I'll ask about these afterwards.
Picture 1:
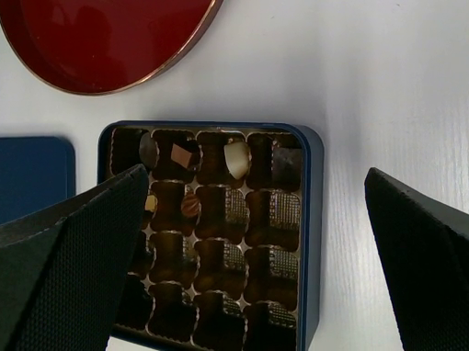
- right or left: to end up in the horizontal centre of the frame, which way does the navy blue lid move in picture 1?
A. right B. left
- A
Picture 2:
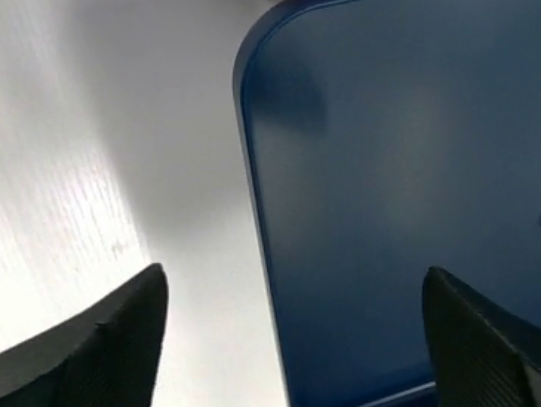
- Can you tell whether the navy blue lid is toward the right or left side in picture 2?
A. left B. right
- B
